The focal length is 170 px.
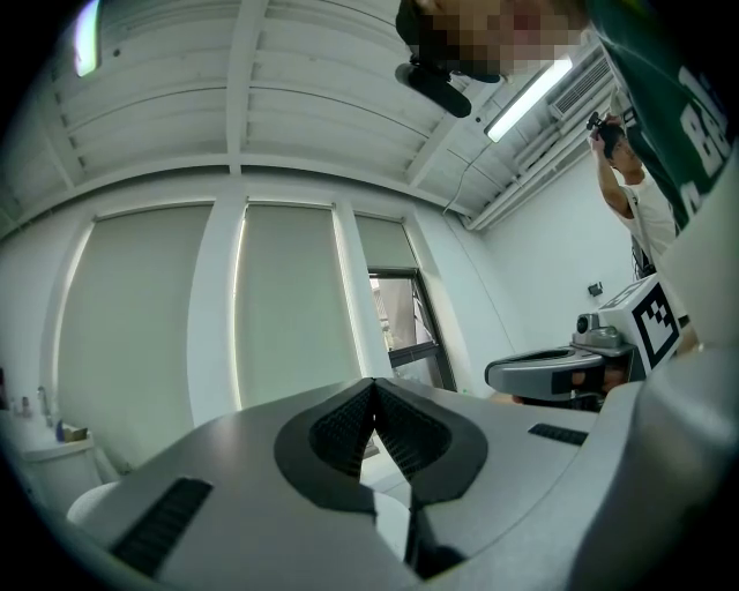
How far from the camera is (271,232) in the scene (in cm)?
118.7

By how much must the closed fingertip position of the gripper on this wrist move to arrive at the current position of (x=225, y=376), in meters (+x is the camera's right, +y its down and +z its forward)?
(-0.696, 0.339, 0.537)

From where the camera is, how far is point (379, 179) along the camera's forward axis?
145.1cm

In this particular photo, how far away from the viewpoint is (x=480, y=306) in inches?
61.44

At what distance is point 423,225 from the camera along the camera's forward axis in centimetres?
168.7

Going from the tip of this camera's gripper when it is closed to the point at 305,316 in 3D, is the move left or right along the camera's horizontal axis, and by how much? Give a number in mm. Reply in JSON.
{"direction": "left", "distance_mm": 419}

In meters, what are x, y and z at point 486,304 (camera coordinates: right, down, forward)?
(1.221, 0.097, 1.628)

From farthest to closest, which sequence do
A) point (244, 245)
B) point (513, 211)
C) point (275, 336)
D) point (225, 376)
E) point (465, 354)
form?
1. point (513, 211)
2. point (465, 354)
3. point (244, 245)
4. point (275, 336)
5. point (225, 376)

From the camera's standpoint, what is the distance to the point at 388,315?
180.9cm

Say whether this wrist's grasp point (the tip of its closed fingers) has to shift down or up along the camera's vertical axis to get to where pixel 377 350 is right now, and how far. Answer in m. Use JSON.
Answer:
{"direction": "down", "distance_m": 0.267}

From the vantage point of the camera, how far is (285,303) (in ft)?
3.44

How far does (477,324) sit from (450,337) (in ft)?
0.99

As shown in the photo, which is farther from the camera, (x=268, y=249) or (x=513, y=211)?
(x=513, y=211)

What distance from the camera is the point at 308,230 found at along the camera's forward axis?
1329 millimetres

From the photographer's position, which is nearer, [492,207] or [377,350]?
[377,350]

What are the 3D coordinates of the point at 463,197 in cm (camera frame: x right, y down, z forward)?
(126.9, -131.8, 202.3)

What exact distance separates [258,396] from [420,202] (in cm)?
234.2

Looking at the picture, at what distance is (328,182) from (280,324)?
126.2cm

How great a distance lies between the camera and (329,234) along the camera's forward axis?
1.39 meters

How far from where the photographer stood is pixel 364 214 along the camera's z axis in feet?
5.40

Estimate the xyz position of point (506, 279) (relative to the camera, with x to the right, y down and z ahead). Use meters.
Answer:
(1.847, -0.204, 2.011)

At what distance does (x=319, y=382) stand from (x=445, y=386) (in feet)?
3.71

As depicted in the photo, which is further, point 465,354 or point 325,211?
point 325,211

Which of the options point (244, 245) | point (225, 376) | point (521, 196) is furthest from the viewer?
point (521, 196)

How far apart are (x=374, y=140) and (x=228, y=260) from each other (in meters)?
1.48

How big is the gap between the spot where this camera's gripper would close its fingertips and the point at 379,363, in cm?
90.7

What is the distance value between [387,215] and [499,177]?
5.489 ft
